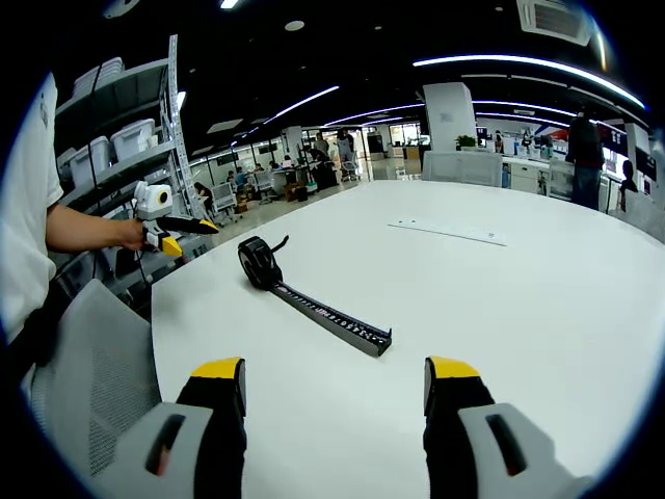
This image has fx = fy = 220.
> Depth to the case near (258, 262), please.
[a] 35.4 cm
[b] 20.1 cm
a
> Depth to the strip near (450, 232), please.
[a] 217.0 cm
[b] 127.8 cm
[c] 75.2 cm
[d] 44.3 cm
d
> Depth to the point at (227, 321), please.
[a] 30.7 cm
[b] 7.9 cm
[c] 15.6 cm
[d] 4.0 cm
a
> Depth to the point at (202, 190), please.
[a] 863.1 cm
[b] 576.1 cm
[c] 1293.2 cm
[d] 384.5 cm
d
> Depth to the point at (174, 114), please.
[a] 44.1 cm
[b] 68.7 cm
[c] 107.3 cm
b
> Depth to the point at (470, 90), please.
[a] 363.6 cm
[b] 83.0 cm
[c] 39.7 cm
[d] 173.7 cm
a
> Estimate the camera's range to the point at (329, 262).
[a] 90.6 cm
[b] 42.1 cm
b
> What distance separates the point at (384, 153) from the camera?
[a] 865.4 cm
[b] 516.9 cm
b
